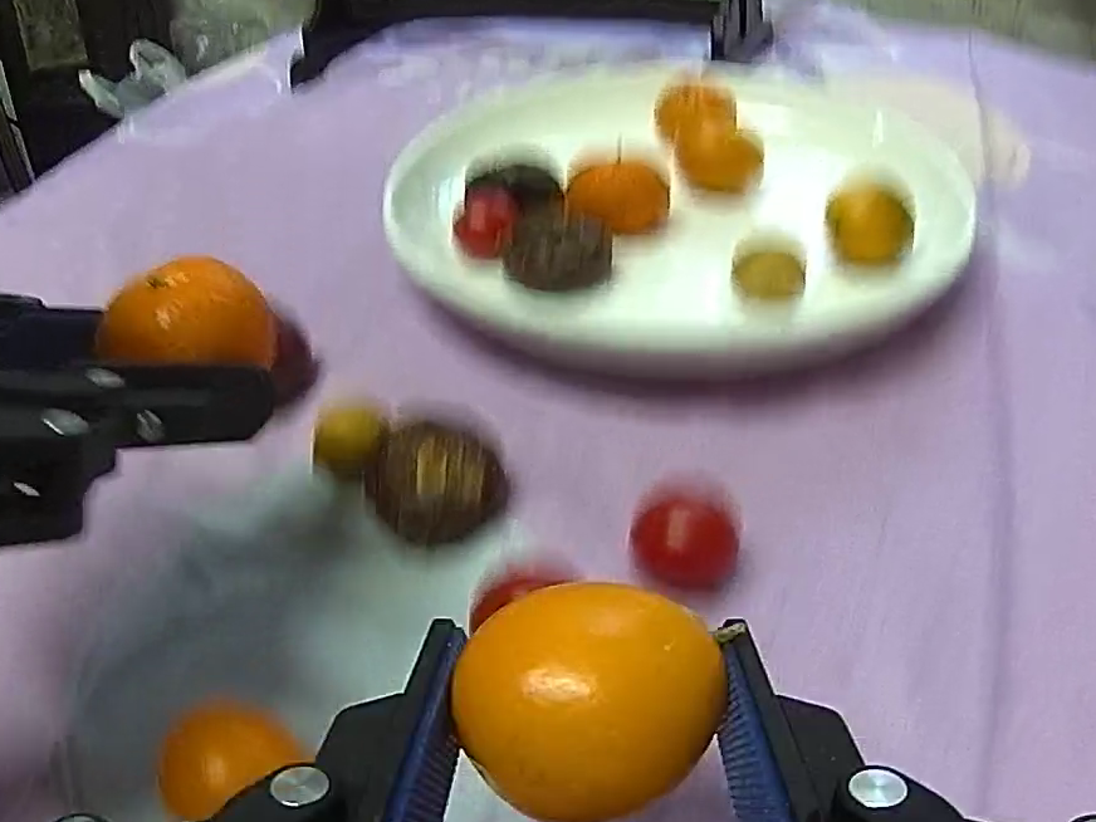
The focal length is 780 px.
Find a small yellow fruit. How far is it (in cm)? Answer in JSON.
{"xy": [352, 425], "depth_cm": 23.4}
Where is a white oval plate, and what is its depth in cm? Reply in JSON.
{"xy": [835, 318], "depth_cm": 23.0}
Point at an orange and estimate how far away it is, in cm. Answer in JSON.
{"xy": [590, 691], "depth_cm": 9.4}
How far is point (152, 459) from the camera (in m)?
0.259
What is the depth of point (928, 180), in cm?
31.8
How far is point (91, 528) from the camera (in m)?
0.237
